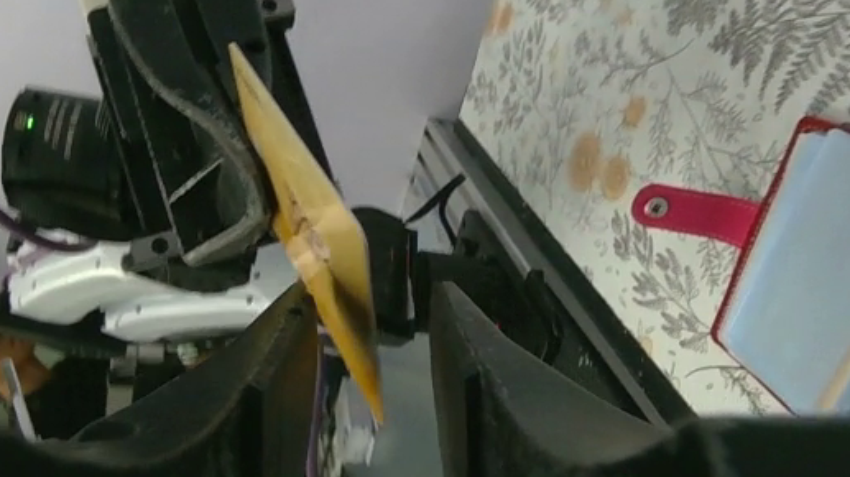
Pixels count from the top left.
<question>Is the orange-yellow credit card at column 319, row 231 to the left or right of the red card holder at column 720, row 217 in the image?</question>
<answer>left</answer>
<question>Does moving the orange-yellow credit card at column 319, row 231 to where the red card holder at column 720, row 217 is mean moving it farther from the camera or closer to the camera?</question>
<answer>farther</answer>
